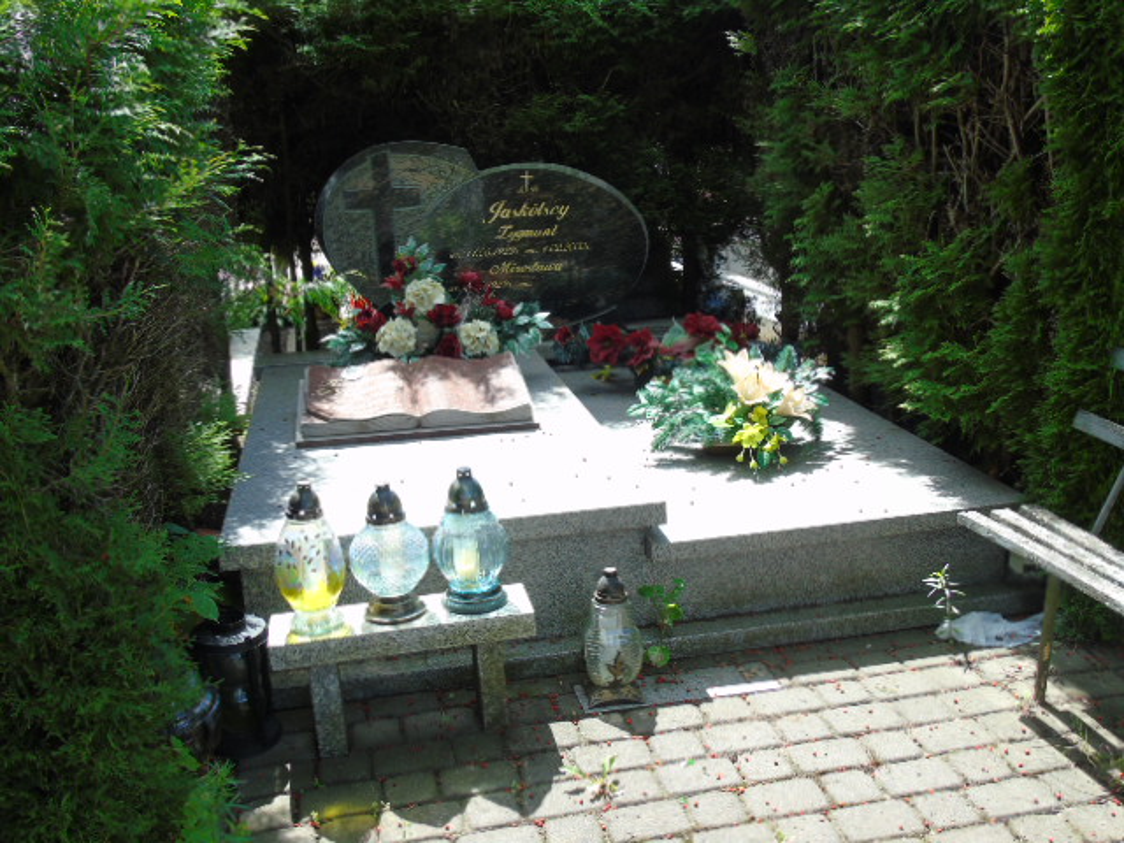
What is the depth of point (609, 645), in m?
2.623
